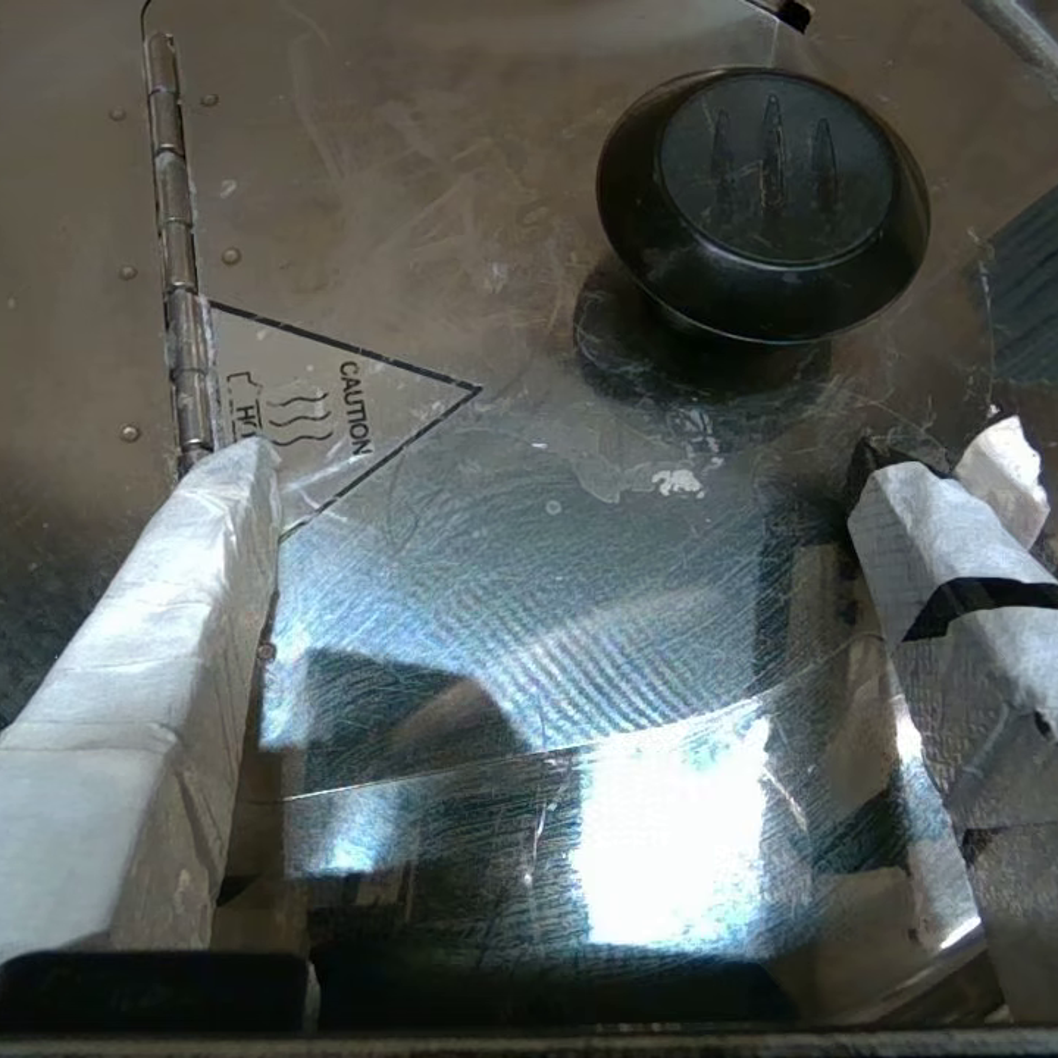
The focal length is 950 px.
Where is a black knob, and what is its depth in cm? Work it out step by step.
Position in the image: (761, 204)
Edge pixels: (598, 204), (929, 204)
Size in pixels = 929 - 598 = 331 px
Physical size ≈ 3.1 cm
Distance = focal length · physical size / size in pixels = 950 · 3.1 / 331 = 8.9 cm
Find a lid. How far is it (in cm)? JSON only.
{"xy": [497, 588], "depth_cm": 9.5}
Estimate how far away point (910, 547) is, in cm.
7.6
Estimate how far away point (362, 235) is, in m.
0.107
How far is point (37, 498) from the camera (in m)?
0.096
